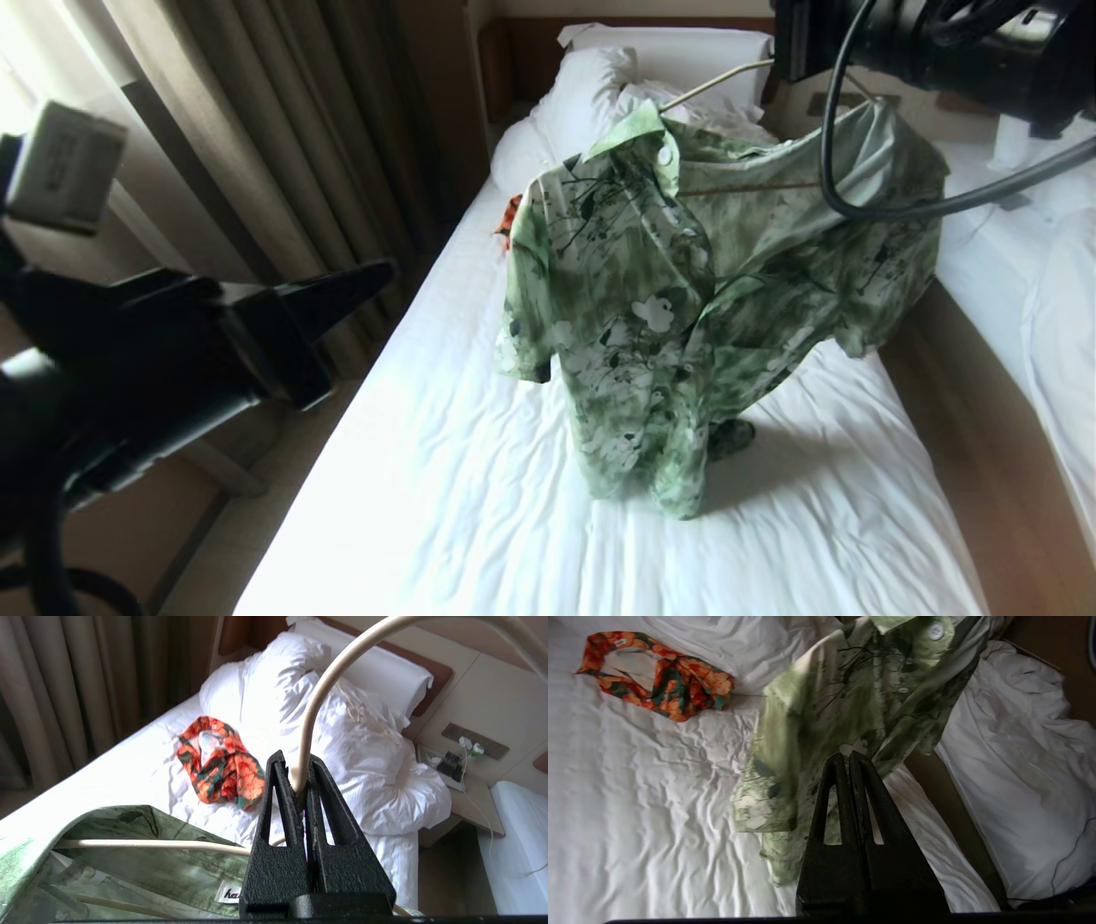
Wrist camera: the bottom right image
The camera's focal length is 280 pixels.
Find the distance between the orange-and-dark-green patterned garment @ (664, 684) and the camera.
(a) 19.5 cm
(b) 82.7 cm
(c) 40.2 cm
(b)

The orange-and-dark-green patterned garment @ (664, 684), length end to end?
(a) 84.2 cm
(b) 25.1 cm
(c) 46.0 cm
(c)

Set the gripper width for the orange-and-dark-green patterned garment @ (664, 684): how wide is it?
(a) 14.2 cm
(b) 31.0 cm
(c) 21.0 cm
(c)

